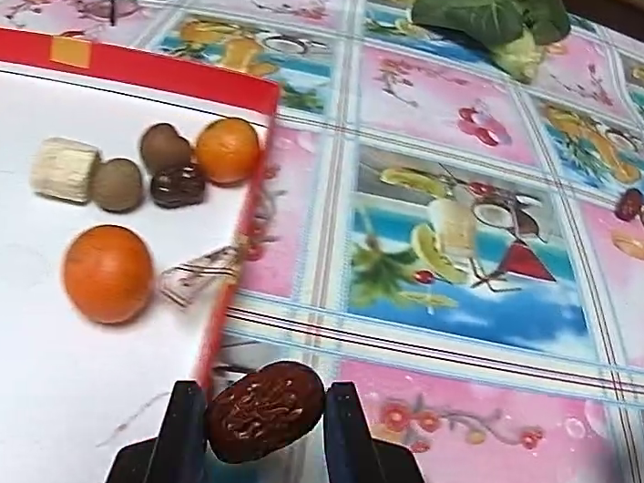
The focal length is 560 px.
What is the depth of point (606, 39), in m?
0.502
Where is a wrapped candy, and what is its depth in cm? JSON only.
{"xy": [200, 277], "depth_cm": 18.9}
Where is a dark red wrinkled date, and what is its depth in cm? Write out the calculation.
Location: (262, 409)
Edges: (245, 374), (283, 449)
Size in pixels = sqrt((283 - 245)^2 + (449 - 374)^2) = 84 px
Actual size ≈ 1.8 cm
Depth = focal length * actual size / size in pixels = 560 * 1.8 / 84 = 12.0 cm
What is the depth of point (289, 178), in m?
0.280
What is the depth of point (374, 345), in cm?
21.3
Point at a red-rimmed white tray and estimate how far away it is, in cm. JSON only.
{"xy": [53, 47], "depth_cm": 29.2}
